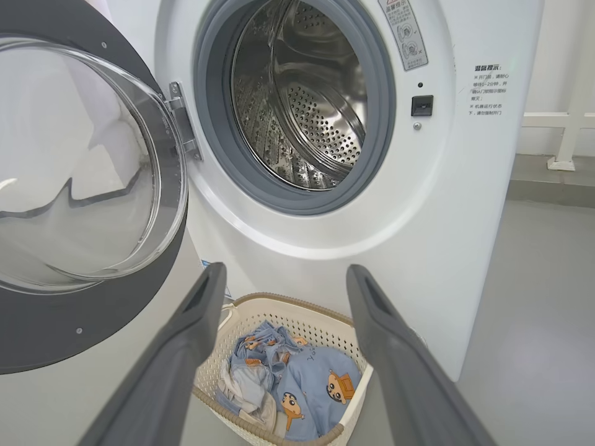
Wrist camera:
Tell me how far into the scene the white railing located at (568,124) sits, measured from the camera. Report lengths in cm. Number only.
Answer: 91.8
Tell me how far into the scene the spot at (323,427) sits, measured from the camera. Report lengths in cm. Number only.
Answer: 44.1
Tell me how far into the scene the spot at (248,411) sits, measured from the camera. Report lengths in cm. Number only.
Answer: 47.3
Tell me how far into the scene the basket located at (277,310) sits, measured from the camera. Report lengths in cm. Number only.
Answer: 58.0
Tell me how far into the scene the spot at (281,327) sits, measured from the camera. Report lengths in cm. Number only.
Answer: 58.3
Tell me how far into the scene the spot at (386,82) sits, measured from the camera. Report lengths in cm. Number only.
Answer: 34.0
